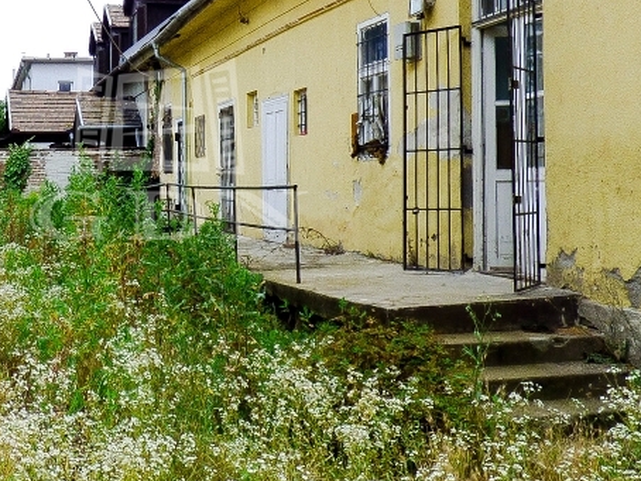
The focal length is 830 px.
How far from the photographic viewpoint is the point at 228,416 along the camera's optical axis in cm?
439

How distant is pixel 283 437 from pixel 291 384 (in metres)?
0.52

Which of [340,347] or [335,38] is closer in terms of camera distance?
[340,347]

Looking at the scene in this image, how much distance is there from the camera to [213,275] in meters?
6.22

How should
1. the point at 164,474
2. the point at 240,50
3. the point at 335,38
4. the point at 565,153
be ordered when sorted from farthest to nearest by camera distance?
the point at 240,50 → the point at 335,38 → the point at 565,153 → the point at 164,474

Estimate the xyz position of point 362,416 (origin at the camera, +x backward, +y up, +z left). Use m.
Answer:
(-4.37, -0.87, -0.18)

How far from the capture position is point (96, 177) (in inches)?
425

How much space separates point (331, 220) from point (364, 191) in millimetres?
928

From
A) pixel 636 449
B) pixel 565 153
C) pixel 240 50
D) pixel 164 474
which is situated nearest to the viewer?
pixel 164 474

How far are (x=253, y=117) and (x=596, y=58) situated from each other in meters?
6.87

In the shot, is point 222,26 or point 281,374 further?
point 222,26

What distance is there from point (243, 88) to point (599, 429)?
27.2 ft

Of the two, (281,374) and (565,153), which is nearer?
(281,374)

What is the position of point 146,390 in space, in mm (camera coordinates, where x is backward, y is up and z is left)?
(-4336, -780, 917)

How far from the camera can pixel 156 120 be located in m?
18.2

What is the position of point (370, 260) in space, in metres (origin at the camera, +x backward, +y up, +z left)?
(-8.54, -0.18, -0.46)

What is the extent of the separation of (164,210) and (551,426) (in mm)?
6791

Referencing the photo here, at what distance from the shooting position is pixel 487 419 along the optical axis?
4.57 metres

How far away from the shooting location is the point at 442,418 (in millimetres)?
4702

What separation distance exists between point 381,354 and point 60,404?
1.83 metres

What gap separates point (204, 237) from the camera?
6.61 m

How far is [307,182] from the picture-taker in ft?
33.8

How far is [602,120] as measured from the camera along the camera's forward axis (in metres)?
5.85
